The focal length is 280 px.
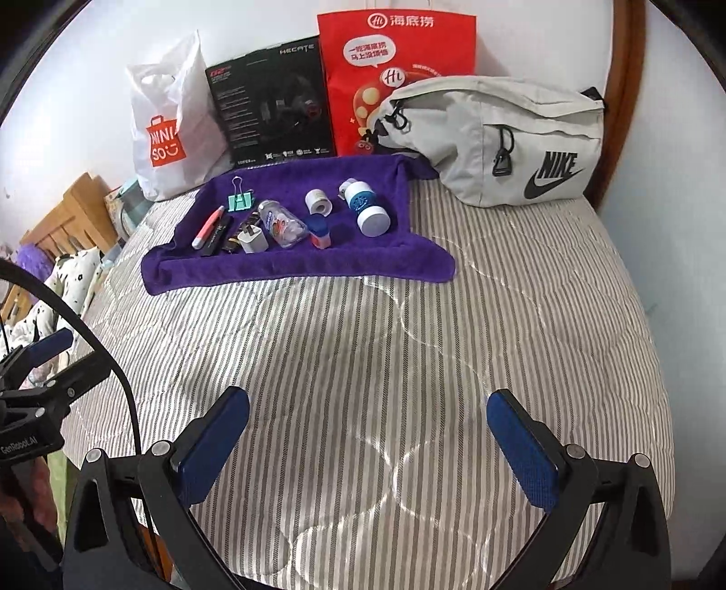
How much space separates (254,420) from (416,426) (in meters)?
0.142

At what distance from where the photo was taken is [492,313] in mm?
262

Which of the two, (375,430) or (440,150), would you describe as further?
(440,150)

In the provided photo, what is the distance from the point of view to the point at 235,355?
25.9cm

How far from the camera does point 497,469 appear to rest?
0.605 feet

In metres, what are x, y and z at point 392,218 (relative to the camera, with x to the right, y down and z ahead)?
(0.030, -0.114, 0.340)

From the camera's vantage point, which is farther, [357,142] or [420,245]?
[357,142]

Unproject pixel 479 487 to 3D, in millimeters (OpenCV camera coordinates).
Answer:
(89, 144, 178)

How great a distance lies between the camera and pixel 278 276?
301mm

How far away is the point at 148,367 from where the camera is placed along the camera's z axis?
254 millimetres

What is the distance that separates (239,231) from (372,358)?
0.832 ft

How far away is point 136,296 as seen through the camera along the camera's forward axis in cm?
32.0

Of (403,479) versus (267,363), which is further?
(267,363)

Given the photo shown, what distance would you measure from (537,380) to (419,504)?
0.500 feet

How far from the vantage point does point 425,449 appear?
20.1 cm

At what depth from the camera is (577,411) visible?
19.8 centimetres

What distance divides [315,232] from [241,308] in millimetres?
118

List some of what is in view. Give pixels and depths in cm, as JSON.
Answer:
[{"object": "grey waist bag", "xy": [499, 135], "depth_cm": 26.0}]
